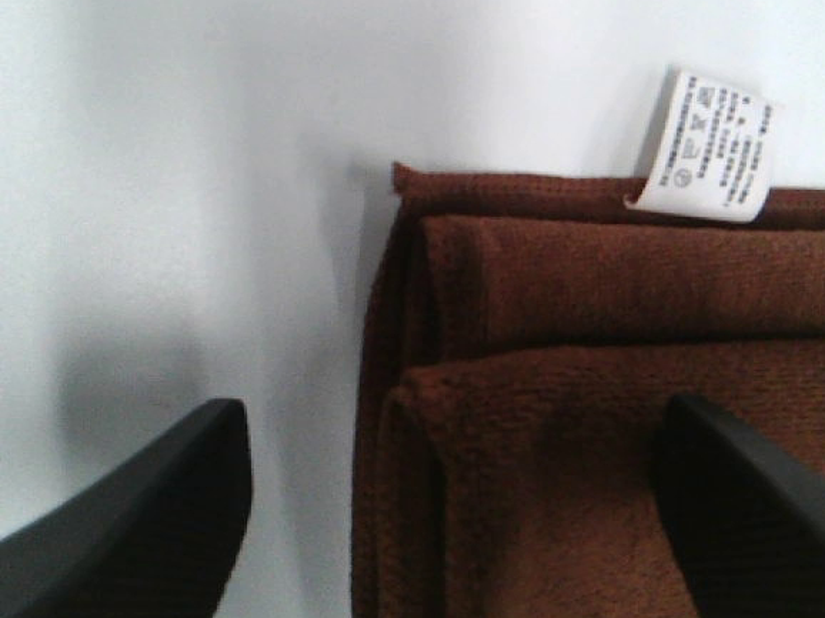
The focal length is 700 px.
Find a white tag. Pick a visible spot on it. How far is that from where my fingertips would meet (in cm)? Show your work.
Where the fingertips would meet: pixel (453, 446), depth ≈ 12.1 cm
White tag: pixel (702, 144), depth ≈ 14.8 cm
Ahead = object depth - fingertip depth = 14.8 - 12.1 = 2.7 cm
Right of the fingertips ≈ 5.2 cm
Down from the fingertips ≈ -5.6 cm
Straight-line distance = sqrt(ahead^2 + right^2 + down^2) = sqrt(2.7^2 + 5.2^2 + (-5.6)^2) = 8.1 cm
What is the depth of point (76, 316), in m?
0.130
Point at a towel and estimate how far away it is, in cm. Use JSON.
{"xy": [630, 421], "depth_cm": 11.9}
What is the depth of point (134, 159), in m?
0.130
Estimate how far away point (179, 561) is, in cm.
9.2
